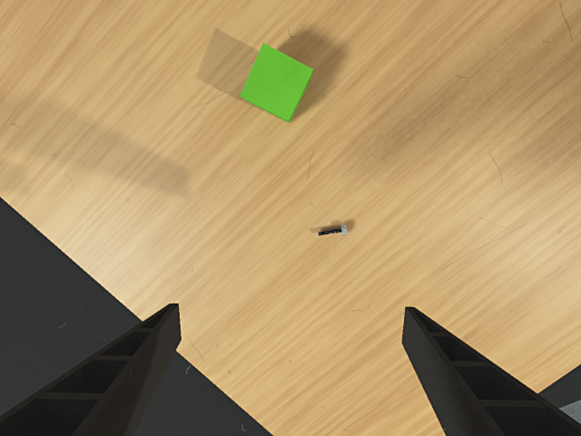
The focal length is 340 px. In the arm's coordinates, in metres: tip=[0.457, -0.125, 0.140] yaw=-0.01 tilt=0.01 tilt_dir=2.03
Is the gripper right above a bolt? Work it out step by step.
Bolt: at (335, 231)
Where the gripper would land: (293, 240)
Gap right in the image ≈ 0.025 m
Gap up in the image ≈ 0.007 m
Image right, in the arm's axes = (cos(yaw), sin(yaw)) = (cos(-0.01), sin(-0.01)) = (1.000, -0.010)
Image up, in the arm's axes = (-sin(yaw), cos(yaw)) = (0.010, 1.000)
Move = gap right × image right + gap up × image up = 0.025 × (1.000, -0.010) + 0.007 × (0.010, 1.000) = (0.025, 0.007) m
New position = tip + move = (0.457, -0.125) + (0.025, 0.007) = (0.482, -0.118) m
Distance to move = √(0.025² + 0.007²) = 0.026 m
Lined up (within 0.02 m)? 0.026 ≥ 0.02, so no
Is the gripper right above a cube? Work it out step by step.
Cube: at (276, 83)
Where the gripper would land: (293, 240)
Gap right in the image ≈ -0.010 m
Gap up in the image ≈ 0.088 m
Image right, in the arm's axes = (cos(yaw), sin(yaw)) = (cos(-0.01), sin(-0.01)) = (1.000, -0.010)
Image up, in the arm's axes = (-sin(yaw), cos(yaw)) = (0.010, 1.000)
Move = gap right × image right + gap up × image up = -0.010 × (1.000, -0.010) + 0.088 × (0.010, 1.000) = (-0.009, 0.088) m
New position = tip + move = (0.457, -0.125) + (-0.009, 0.088) = (0.448, -0.037) m
Distance to move = √((-0.009)² + 0.088²) = 0.088 m
Lined up (within 0.02 m)? 0.088 ≥ 0.02, so no
